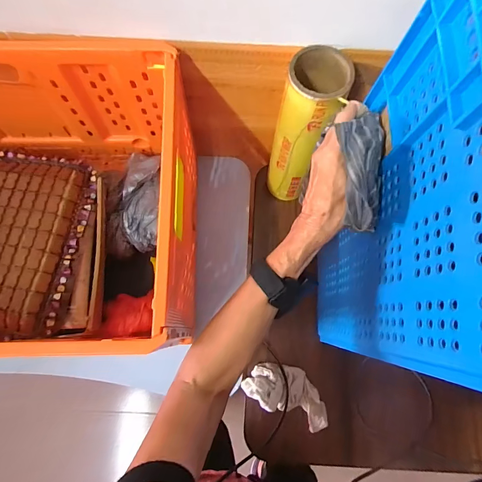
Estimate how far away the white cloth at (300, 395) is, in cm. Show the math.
Opposite edges: (241, 381), (327, 423)
Real size: about 17.1 cm
Size in pixels = sqrt((327 - 241)^2 + (423 - 381)^2) = 96 px
Focal length: about 330 px
Distance = focal length * real size / size in pixels = 330 * 17.1 / 96 = 58.8 cm
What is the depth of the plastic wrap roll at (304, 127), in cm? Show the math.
Opposite edges: (339, 50), (269, 190)
Real size: about 26.6 cm
Size in pixels = sqrt((339 - 269)^2 + (190 - 50)^2) = 157 px
Distance = focal length * real size / size in pixels = 330 * 26.6 / 157 = 55.9 cm
